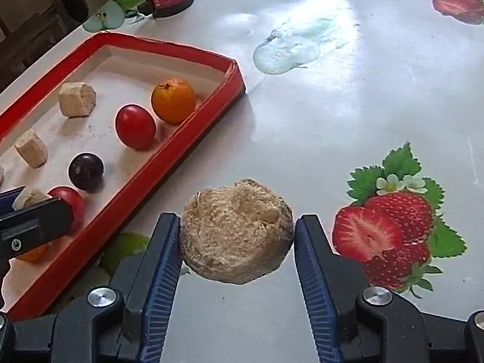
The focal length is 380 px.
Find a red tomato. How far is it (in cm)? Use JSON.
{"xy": [134, 122], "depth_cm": 26.9}
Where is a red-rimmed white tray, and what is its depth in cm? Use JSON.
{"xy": [120, 66], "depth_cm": 38.4}
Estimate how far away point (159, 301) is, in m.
0.08
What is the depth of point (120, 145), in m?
0.29
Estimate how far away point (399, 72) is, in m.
0.28
